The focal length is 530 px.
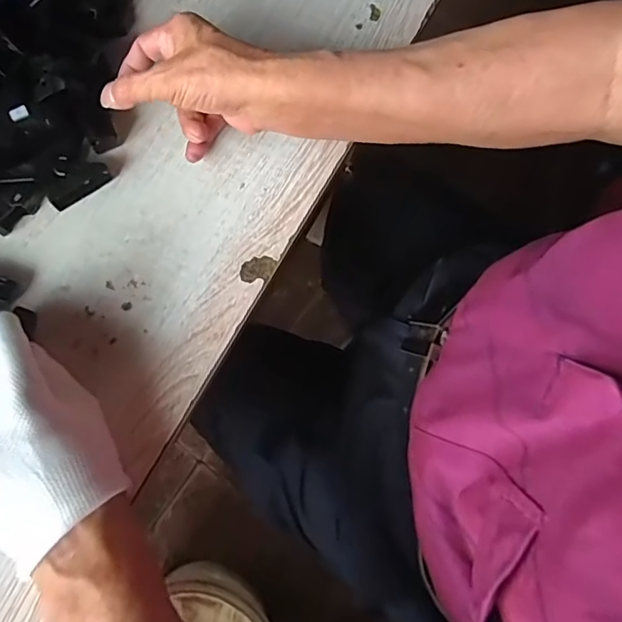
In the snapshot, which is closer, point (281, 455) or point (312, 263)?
point (281, 455)

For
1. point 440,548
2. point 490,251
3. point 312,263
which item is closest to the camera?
point 440,548

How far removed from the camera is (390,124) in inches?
13.59

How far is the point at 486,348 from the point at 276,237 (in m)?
0.155

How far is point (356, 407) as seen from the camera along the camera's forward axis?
18.57 inches

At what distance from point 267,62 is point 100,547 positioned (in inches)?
11.71

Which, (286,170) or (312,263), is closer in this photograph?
(286,170)

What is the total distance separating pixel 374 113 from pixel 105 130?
0.202m

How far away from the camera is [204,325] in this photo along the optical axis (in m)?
0.377

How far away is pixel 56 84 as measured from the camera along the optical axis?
337 mm

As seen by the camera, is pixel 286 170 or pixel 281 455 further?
pixel 281 455

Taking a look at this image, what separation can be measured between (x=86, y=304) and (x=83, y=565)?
15.8cm

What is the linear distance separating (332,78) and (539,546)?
0.262m

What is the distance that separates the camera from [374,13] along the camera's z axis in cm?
43.7

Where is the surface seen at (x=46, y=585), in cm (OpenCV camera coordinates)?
(-14.7, 14.4, 30.8)

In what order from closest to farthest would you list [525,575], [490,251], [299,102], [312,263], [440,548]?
[525,575]
[299,102]
[440,548]
[490,251]
[312,263]

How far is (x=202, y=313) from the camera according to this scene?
0.379 metres

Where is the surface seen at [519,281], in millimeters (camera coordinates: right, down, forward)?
(122, -24, 350)

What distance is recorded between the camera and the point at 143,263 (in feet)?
1.251

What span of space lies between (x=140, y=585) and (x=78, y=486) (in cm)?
6.2

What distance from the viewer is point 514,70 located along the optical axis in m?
0.317

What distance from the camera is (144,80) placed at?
1.067 feet

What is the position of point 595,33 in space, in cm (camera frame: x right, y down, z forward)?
(16.1, -16.2, 30.5)
